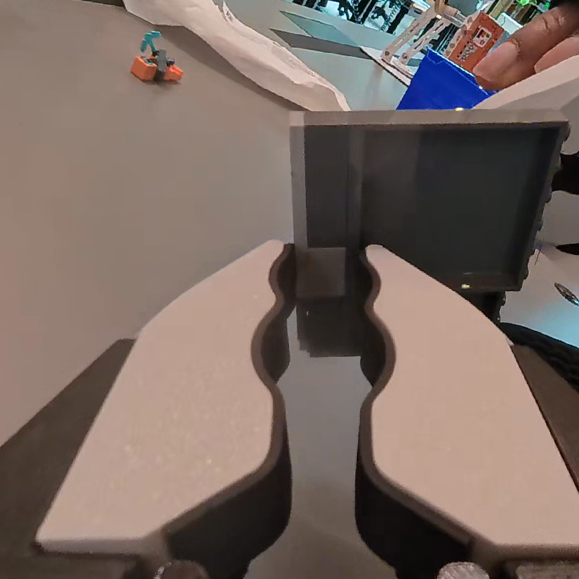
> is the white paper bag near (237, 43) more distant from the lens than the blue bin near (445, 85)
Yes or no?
no
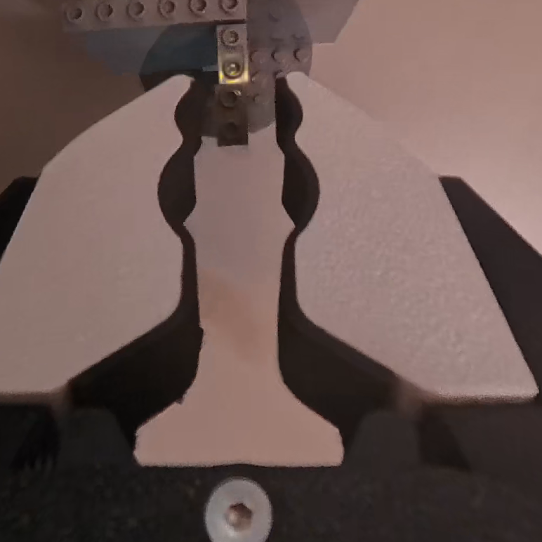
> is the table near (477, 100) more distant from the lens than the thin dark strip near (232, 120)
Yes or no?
yes
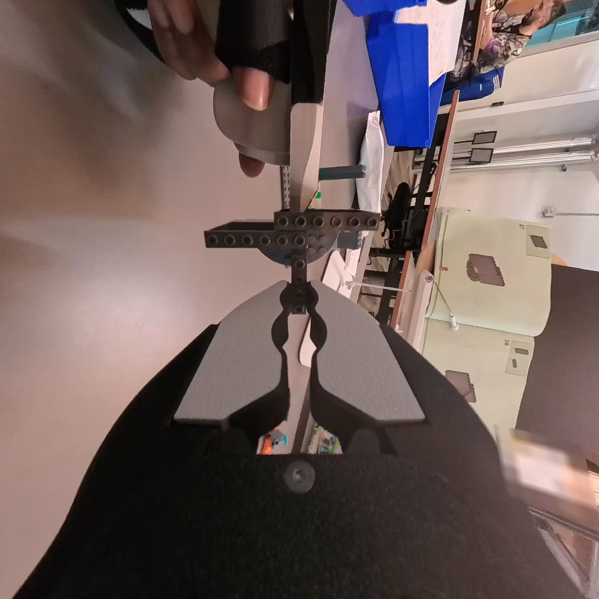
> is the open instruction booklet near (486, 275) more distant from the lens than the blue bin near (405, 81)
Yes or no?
no
